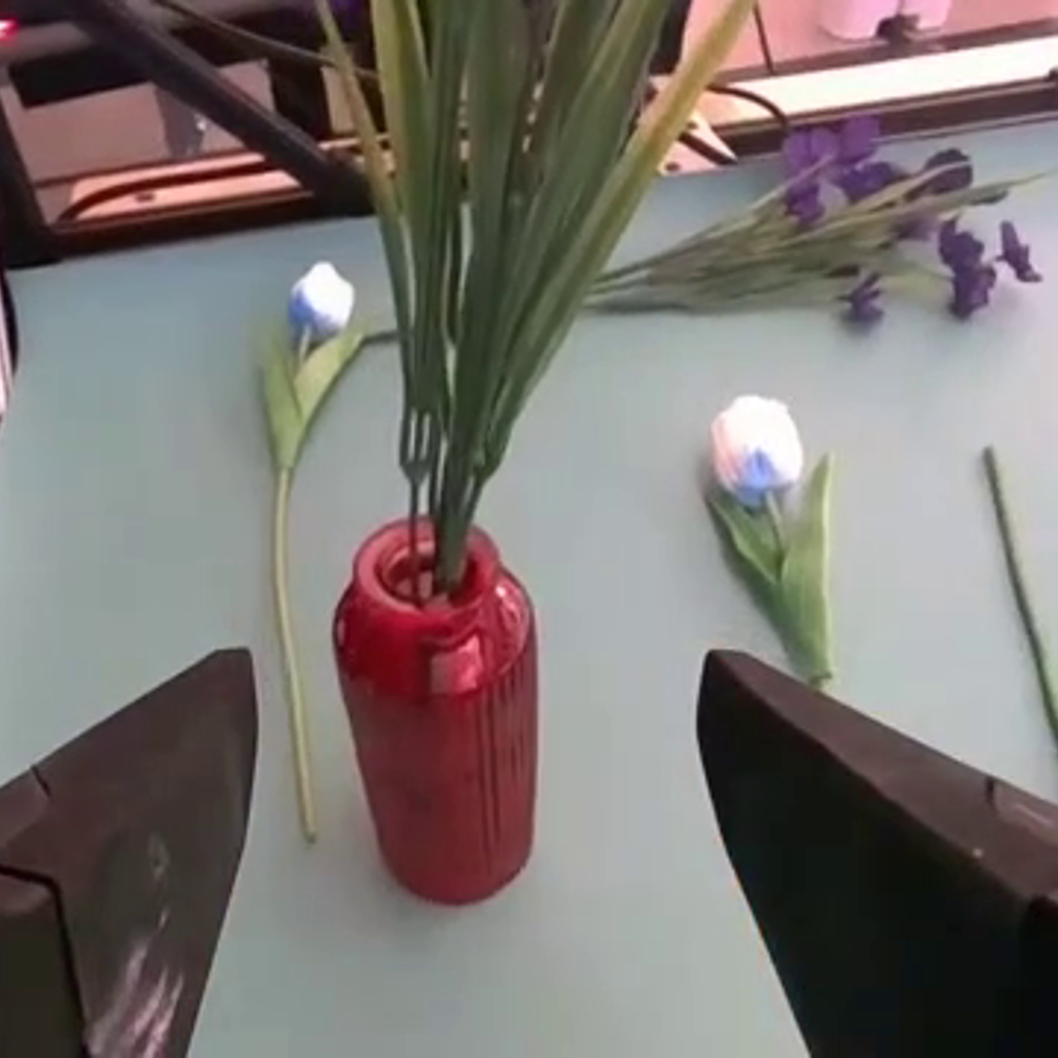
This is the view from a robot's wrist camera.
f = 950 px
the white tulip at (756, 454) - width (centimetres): 3.6
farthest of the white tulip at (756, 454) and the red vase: white tulip
